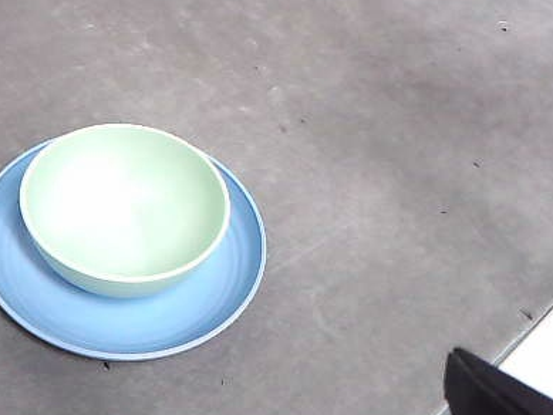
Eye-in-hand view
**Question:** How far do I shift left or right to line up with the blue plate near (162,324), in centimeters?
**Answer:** left by 3.2 centimeters

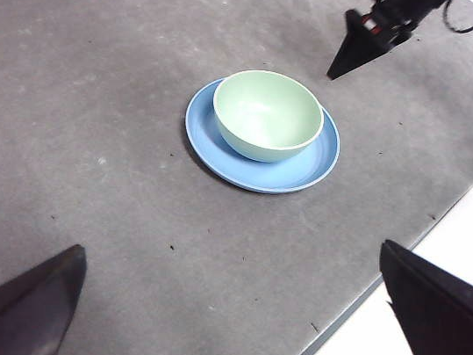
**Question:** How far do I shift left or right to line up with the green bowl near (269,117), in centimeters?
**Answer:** right by 4.8 centimeters

